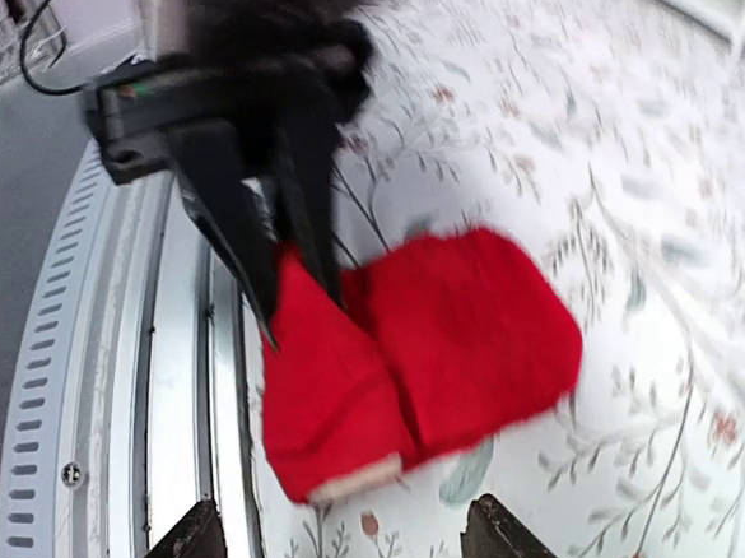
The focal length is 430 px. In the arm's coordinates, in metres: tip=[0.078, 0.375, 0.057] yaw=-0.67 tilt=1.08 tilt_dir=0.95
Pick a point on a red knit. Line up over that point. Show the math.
Red knit: at (478, 339)
Going straight down, the gripper lands at: (358, 534)
Offset right in the picture ≈ 0.046 m
Offset up in the picture ≈ 0.062 m
Picture right, in the arm's axes = (cos(yaw), sin(yaw)) = (cos(-0.67), sin(-0.67)) = (0.784, -0.621)
Picture up, in the arm's axes = (-sin(yaw), cos(yaw)) = (0.621, 0.784)
Move = offset right * picture right + offset up * picture up = 0.046 * (0.784, -0.621) + 0.062 * (0.621, 0.784) = (0.075, 0.020) m
Goal = tip + move = (0.078, 0.375) + (0.075, 0.020) = (0.153, 0.395) m
Length of the move = sqrt(0.075^2 + 0.020^2) = 0.078 m
Lined up already (within 0.02 m)? 0.078 >= 0.02, so no
